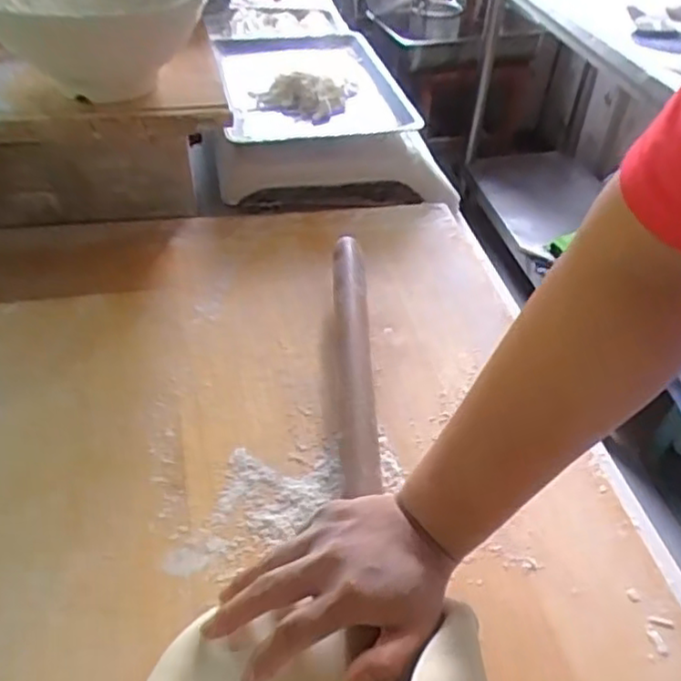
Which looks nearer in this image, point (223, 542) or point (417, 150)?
point (223, 542)

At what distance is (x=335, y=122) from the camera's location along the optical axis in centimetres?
83.8

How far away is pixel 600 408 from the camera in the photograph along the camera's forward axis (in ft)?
1.206

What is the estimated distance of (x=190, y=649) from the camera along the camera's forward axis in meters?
0.403

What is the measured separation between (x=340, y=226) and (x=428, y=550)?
1.548 feet

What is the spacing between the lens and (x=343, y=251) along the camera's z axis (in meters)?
0.682

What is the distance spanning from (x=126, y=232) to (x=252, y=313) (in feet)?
0.632

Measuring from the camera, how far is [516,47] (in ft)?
6.628

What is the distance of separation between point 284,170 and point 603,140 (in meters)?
1.674

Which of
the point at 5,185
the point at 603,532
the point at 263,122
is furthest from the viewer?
the point at 263,122

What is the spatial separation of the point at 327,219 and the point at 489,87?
142.1 cm

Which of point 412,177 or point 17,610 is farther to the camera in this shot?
point 412,177

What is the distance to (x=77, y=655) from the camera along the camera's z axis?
16.76 inches

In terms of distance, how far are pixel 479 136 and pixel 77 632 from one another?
184.0 cm

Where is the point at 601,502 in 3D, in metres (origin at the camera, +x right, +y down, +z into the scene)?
(0.212, 0.132, 0.531)

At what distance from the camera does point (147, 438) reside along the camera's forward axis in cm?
55.7

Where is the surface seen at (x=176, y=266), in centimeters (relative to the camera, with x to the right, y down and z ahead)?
(-17.3, -7.7, 71.0)

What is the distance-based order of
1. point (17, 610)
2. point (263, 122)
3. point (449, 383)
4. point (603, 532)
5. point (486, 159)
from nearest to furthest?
1. point (17, 610)
2. point (603, 532)
3. point (449, 383)
4. point (263, 122)
5. point (486, 159)

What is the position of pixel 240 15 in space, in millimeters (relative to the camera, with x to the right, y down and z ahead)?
(-166, -537, 1154)

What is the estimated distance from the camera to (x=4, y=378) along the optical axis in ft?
1.976

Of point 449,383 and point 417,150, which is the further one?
point 417,150

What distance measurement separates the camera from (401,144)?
840 mm

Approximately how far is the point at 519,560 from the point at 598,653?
0.081 m
